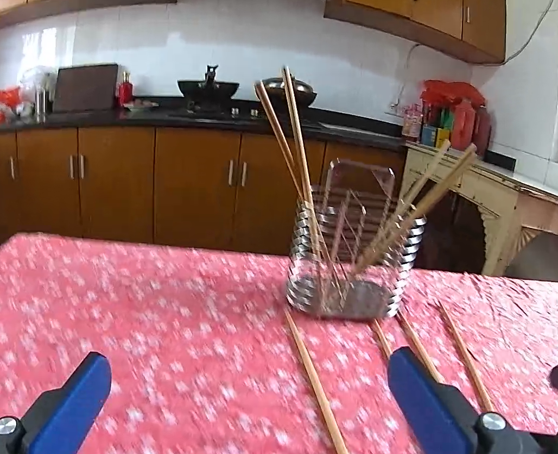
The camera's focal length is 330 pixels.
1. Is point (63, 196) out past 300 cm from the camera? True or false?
false
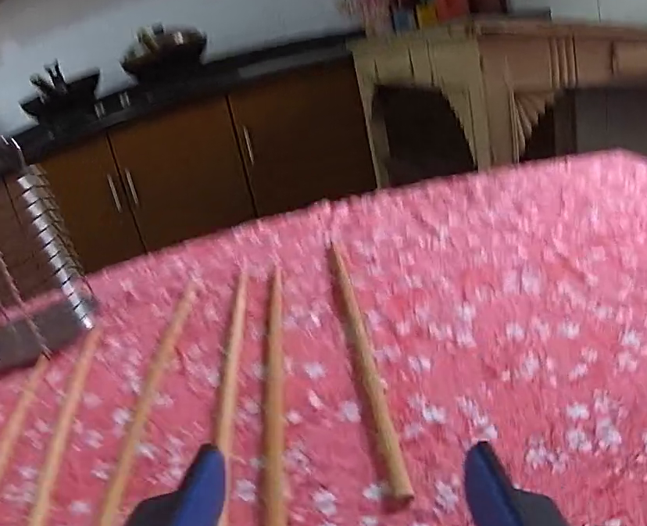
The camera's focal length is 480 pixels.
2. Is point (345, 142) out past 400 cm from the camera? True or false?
false
